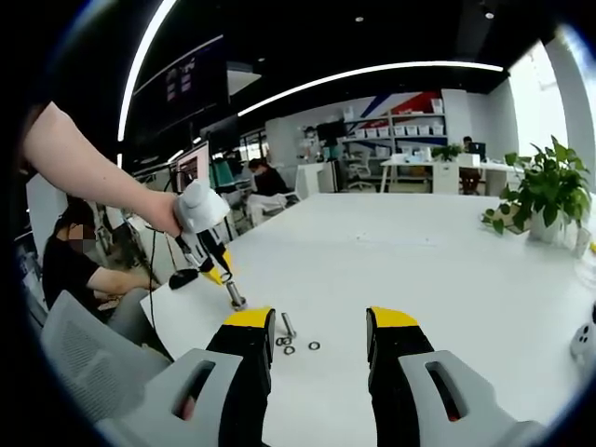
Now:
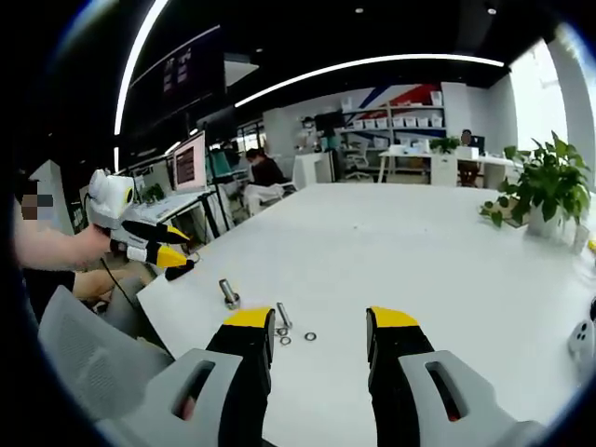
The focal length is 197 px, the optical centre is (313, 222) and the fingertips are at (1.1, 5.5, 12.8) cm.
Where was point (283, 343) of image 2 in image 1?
[287, 353]
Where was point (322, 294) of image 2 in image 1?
[325, 304]
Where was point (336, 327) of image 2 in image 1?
[339, 335]
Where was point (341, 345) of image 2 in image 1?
[344, 353]
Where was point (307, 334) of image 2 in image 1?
[311, 344]
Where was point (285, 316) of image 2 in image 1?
[289, 325]
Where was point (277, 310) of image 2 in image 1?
[279, 316]
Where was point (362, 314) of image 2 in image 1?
[362, 316]
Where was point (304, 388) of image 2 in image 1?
[308, 395]
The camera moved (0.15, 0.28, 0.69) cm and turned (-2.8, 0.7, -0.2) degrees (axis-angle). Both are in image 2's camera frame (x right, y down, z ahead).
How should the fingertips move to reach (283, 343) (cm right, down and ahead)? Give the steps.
In image 1: (287, 353)
Lens distortion: too large to triangulate
Estimated depth ≈ 27.4 cm
Right of the camera ≈ -4.9 cm
Down from the camera ≈ 19.8 cm
Offset = (right, down, depth) - fingertips = (-4.9, 19.8, 27.4) - (1.1, 5.5, 12.8) = (-6.0, 14.3, 14.6) cm
Would closing now pinch that exact spot? no
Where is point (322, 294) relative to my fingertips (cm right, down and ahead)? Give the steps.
In image 1: (325, 304)
Lens distortion: small
Without the rotation = (325, 304) rotated by (2.8, -0.7, 0.2) degrees = (322, 293)
Disparity in y = 293 - 294 = -1 px, too small to triangulate
Estimated depth ≈ 37.3 cm
Right of the camera ≈ 1.8 cm
Down from the camera ≈ 14.4 cm
Offset = (right, down, depth) - fingertips = (1.8, 14.4, 37.3) - (1.1, 5.5, 12.8) = (0.7, 8.9, 24.5) cm
Would closing now pinch that exact spot? no
